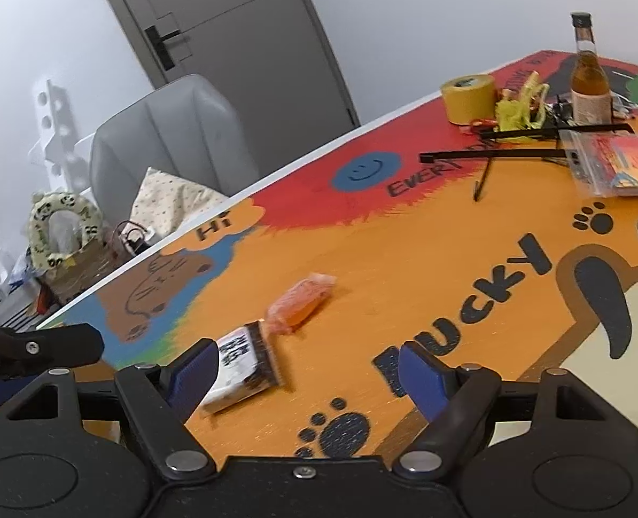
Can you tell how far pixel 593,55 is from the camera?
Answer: 12.9 inches
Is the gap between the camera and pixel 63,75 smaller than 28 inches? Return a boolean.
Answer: False
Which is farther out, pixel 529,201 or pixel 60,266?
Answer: Pixel 60,266
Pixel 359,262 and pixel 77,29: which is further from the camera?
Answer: Pixel 77,29
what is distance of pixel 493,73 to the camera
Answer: 24.2 inches
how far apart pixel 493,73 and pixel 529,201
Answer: 16.0 inches
